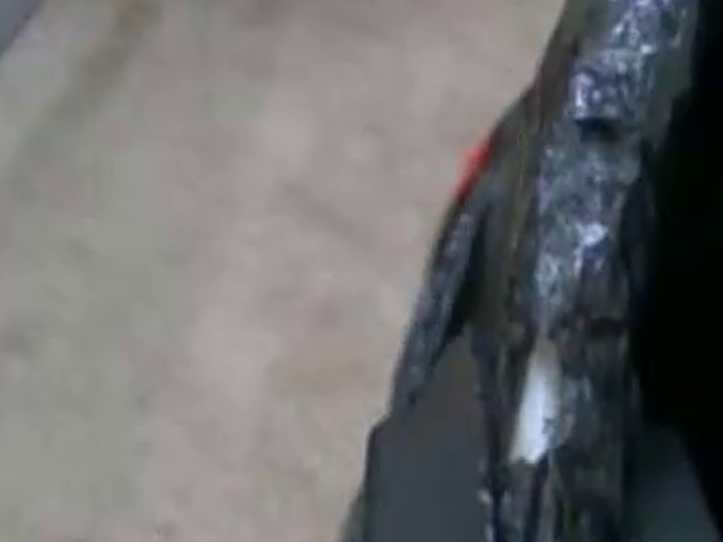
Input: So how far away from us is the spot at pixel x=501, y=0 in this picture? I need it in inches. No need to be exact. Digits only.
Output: 45
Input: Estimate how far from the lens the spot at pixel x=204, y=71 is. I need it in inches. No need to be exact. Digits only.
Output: 37
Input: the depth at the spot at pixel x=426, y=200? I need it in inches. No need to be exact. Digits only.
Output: 33
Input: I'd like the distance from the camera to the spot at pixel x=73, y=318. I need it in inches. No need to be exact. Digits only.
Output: 27
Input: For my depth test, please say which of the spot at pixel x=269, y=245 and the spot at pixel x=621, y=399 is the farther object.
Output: spot at pixel x=269, y=245
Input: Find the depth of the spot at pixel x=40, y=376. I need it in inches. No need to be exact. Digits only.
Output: 25
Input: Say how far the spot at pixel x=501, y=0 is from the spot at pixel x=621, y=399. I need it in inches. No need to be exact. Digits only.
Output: 43
